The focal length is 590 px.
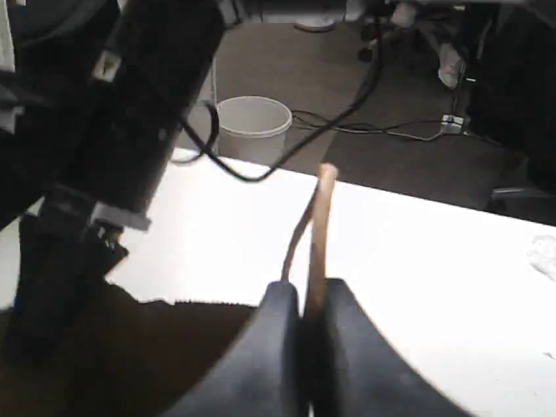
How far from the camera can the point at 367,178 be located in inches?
95.11

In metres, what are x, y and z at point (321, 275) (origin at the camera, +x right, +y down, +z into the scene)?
(0.008, 0.013, 0.113)

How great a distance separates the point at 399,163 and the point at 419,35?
142.3cm

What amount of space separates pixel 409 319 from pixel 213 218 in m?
0.280

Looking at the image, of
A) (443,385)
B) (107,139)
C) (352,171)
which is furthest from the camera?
(352,171)

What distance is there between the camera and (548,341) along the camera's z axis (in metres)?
0.613

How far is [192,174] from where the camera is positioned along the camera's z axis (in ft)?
2.775

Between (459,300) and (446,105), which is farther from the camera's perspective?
(446,105)

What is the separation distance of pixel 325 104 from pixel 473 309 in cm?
239.4

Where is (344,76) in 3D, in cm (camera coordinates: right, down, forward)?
(37.0, -74.0, 325.9)

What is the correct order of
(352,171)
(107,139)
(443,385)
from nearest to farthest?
(107,139)
(443,385)
(352,171)

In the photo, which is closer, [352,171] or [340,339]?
[340,339]

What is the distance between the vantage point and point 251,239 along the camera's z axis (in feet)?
2.399

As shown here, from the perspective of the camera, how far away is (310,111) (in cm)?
287.6

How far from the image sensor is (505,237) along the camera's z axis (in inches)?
29.50

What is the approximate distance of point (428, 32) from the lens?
3.493 metres

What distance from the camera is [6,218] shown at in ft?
2.582

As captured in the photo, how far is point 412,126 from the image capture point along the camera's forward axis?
9.200 feet

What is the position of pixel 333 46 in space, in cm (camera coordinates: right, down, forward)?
(34.5, -100.5, 361.8)

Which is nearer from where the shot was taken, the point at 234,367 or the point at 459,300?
the point at 234,367

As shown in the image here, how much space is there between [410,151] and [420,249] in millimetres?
1961

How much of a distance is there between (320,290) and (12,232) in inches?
27.48

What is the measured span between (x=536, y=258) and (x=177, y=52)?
56.8 centimetres
